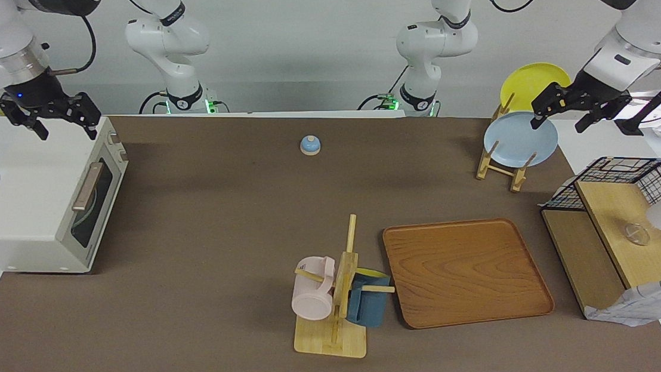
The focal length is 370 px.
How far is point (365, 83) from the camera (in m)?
1.910
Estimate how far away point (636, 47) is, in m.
0.537
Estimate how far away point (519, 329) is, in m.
0.852
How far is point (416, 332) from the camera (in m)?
0.843
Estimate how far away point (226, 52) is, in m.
1.728
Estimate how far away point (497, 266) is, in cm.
94.1
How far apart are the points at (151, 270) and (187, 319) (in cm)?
16.3
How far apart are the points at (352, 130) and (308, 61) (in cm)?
71.8
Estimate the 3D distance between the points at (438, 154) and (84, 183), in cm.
98.9
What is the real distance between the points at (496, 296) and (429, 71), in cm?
71.2
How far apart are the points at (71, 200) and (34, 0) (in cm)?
42.8
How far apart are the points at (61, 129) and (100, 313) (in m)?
0.463
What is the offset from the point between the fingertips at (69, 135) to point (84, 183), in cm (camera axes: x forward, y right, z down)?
12.6, -4.5, 9.0
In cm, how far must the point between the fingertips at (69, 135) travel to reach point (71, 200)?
16.7
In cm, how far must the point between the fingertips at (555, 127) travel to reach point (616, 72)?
20.8
